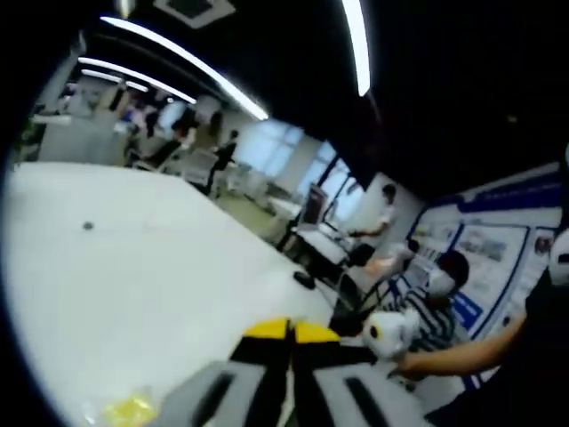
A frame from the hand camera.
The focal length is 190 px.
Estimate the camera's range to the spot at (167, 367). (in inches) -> 6.6
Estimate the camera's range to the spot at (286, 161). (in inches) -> 182.9
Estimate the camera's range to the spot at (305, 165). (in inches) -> 179.3
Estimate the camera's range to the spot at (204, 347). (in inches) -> 9.7
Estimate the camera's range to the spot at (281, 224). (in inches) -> 105.0
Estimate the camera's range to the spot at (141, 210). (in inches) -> 18.4
